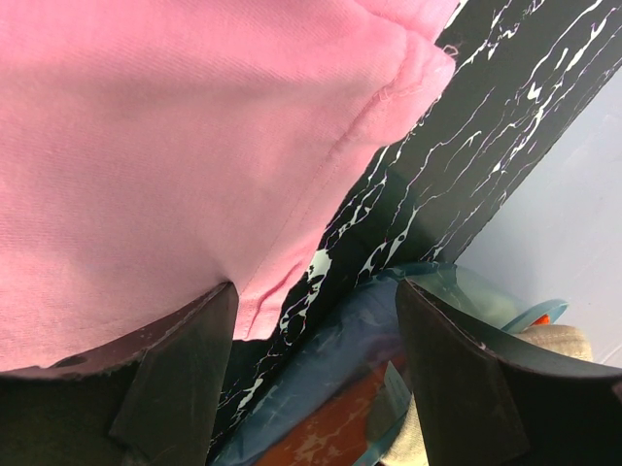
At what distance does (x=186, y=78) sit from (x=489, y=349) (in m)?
0.088

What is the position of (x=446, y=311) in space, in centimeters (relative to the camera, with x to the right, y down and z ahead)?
(3.6, 2.0, 10.4)

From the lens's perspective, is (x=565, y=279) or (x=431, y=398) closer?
(x=431, y=398)

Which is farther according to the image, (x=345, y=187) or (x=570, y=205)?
(x=570, y=205)

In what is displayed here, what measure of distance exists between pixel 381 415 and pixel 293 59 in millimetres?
159

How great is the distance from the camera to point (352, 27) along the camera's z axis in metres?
0.098

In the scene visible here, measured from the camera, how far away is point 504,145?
22.9 cm

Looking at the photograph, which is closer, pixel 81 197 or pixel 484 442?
pixel 484 442

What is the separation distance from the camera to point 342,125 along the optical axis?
4.66 inches

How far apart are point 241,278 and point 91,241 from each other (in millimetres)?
55

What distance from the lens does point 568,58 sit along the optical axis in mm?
206

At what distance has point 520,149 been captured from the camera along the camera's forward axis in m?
0.248

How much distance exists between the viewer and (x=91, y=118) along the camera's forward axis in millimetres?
82

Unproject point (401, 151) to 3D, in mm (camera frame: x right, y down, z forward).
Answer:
(38, -37, 165)

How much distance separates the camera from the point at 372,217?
0.613 feet

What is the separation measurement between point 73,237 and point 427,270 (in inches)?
7.13

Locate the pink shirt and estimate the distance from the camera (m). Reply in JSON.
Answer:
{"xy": [147, 146], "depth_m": 0.093}

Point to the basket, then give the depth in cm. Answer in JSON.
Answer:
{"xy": [369, 340], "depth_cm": 20.3}

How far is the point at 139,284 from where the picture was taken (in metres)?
0.118
